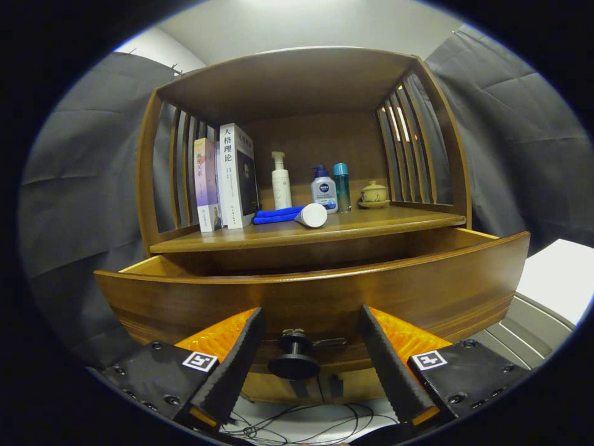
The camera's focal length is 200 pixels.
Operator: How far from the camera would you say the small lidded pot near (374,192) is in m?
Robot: 0.479 m or so.
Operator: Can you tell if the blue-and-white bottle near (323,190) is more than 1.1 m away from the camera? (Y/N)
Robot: N.
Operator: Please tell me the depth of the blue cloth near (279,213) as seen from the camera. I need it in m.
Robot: Roughly 0.451 m.
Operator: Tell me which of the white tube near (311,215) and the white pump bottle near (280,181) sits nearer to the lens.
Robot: That would be the white tube.
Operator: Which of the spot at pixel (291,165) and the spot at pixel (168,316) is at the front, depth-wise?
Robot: The spot at pixel (168,316) is the nearer one.
